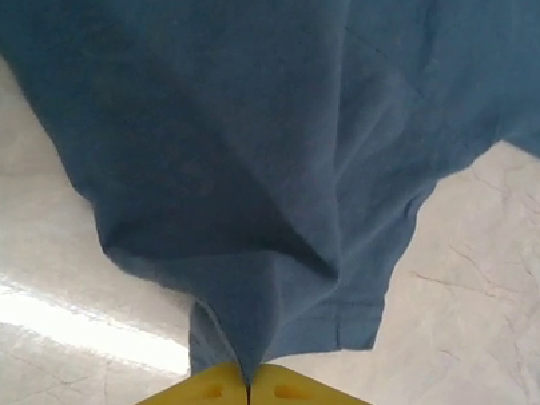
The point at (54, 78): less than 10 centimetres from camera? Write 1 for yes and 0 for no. 0
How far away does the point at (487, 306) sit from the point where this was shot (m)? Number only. 0.263
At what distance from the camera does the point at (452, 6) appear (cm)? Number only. 19.5
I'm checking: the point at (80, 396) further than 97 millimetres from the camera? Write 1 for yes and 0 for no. 1
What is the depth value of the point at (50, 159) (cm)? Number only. 14.7
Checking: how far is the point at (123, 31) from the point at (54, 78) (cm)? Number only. 2.3
